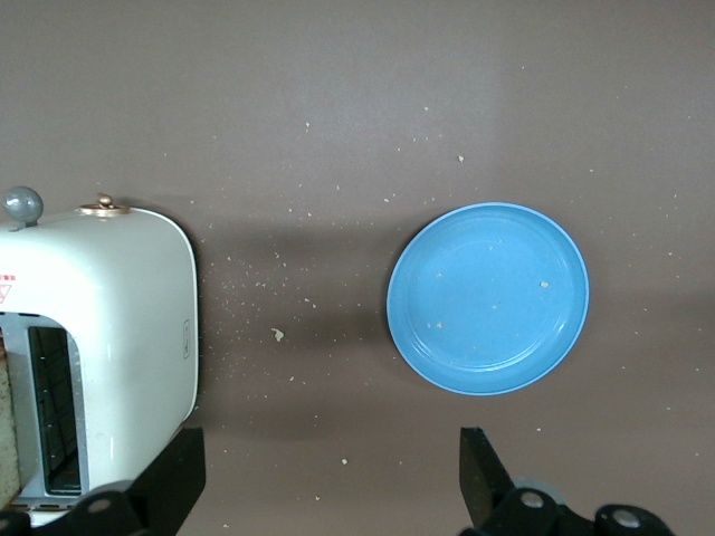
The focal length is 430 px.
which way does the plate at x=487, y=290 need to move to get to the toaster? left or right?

left

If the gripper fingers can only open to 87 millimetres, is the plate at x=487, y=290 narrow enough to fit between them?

no

